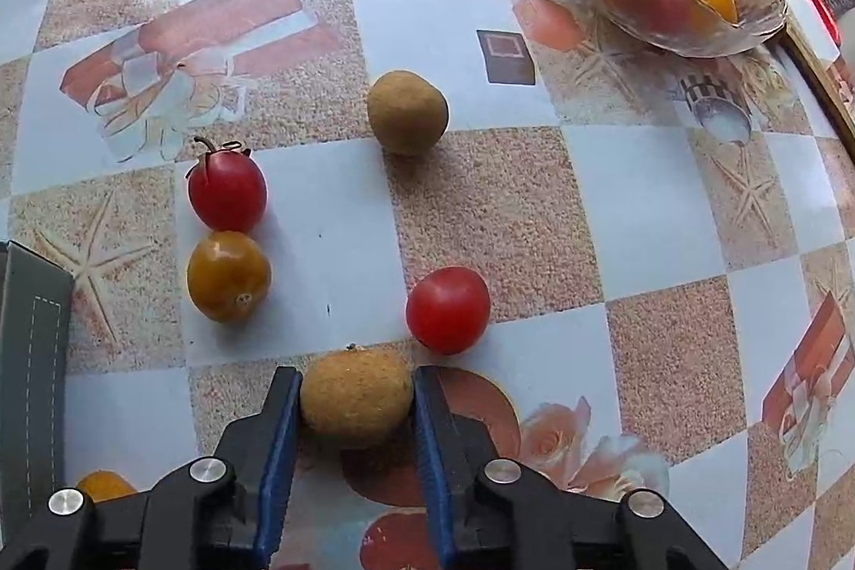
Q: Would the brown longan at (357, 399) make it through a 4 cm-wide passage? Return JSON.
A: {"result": true}
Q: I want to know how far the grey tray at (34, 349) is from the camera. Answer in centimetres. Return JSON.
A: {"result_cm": 10.5}
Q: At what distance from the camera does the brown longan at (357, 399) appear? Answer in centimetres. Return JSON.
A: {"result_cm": 10.7}
